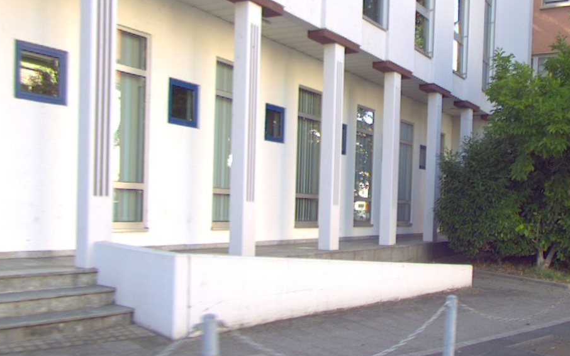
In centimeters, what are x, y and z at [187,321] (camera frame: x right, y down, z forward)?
(-93, 134, 613)

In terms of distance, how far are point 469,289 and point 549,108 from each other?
3347 mm

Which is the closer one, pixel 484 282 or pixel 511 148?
pixel 484 282

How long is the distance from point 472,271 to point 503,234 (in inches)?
39.2

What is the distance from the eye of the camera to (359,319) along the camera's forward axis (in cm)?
745

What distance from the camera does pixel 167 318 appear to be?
613 centimetres

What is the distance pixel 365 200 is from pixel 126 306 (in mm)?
9205

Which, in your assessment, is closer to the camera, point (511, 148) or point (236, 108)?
point (236, 108)

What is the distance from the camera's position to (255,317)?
683cm

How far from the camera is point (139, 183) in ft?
30.2

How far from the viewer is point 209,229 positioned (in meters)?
10.3

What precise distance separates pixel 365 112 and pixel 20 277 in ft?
33.0

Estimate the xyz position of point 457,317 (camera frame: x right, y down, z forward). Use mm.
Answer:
(2289, 1767, 7950)

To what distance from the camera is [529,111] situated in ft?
36.1

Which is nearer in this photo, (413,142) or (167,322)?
(167,322)

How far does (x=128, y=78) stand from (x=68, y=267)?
128 inches

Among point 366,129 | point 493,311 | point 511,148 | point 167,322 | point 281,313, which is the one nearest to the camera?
point 167,322

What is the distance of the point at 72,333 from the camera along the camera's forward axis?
19.6 ft

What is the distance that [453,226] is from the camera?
13.3m

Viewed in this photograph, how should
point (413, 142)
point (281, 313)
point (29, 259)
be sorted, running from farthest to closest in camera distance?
point (413, 142) → point (29, 259) → point (281, 313)

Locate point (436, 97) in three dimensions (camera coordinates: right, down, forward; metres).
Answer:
(3.66, -1.86, 14.84)

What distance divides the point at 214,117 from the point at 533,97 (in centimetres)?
563

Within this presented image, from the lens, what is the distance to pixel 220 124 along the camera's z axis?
1080cm
